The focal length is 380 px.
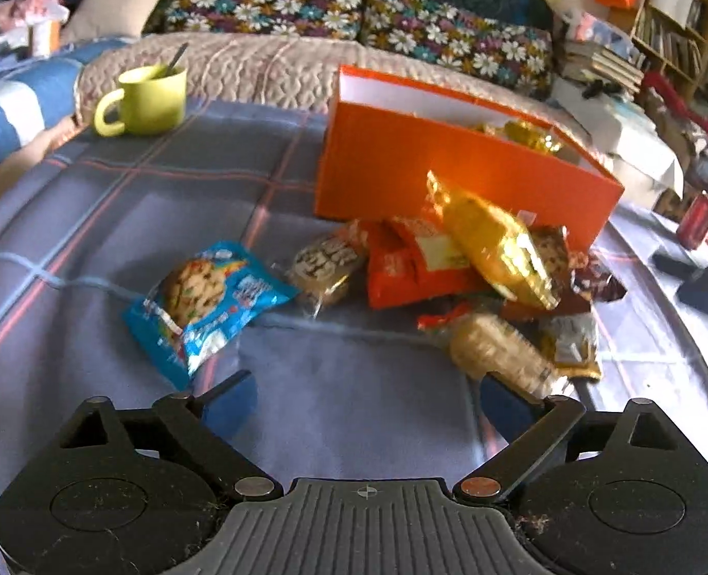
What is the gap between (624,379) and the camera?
24.7 cm

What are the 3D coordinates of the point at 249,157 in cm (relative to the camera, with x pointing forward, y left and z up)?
(37.4, 11.0, 13.5)

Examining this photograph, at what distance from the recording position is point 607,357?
261mm

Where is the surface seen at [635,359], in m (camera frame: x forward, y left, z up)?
(0.266, -0.245, -0.064)

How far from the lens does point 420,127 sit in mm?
259

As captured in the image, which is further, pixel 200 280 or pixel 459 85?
pixel 459 85

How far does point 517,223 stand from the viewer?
234mm

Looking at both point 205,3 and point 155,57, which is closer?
point 155,57

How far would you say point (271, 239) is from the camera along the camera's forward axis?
28.2 cm

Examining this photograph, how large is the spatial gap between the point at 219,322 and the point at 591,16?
173.9 centimetres

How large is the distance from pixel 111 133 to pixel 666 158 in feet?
4.672

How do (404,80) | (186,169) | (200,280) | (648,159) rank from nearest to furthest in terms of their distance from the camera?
(200,280)
(186,169)
(404,80)
(648,159)

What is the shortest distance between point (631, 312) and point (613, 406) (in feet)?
0.470

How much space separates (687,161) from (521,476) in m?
1.743

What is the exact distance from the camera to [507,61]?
1129 millimetres

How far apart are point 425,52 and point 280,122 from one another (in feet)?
3.037

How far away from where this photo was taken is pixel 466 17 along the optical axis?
3.703ft

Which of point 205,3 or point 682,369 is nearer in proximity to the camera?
point 682,369

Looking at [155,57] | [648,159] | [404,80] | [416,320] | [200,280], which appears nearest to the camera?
[200,280]

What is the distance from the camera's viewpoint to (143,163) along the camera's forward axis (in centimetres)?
33.3

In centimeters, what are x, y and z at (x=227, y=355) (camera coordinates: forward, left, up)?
(20.3, 7.1, -3.8)

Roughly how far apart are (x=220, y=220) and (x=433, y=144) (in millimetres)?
174

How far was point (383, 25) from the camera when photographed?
1.087m
